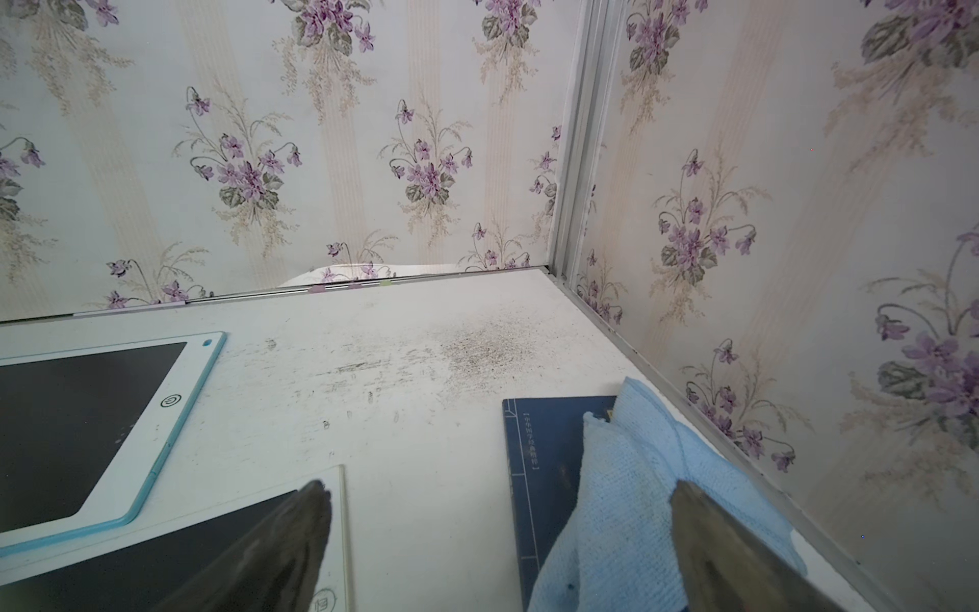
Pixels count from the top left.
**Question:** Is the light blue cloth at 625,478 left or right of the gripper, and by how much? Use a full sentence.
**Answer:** Relative to the jaws, the side-to-side position of the light blue cloth at 625,478 is 7.3 centimeters to the right.

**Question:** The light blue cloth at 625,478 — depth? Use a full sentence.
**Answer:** The estimated depth of the light blue cloth at 625,478 from the camera is 18.9 centimeters.

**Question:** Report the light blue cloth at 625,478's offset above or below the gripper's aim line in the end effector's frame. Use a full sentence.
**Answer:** In the gripper frame, the vertical correction needed to align with the light blue cloth at 625,478 is 7.6 centimeters down.

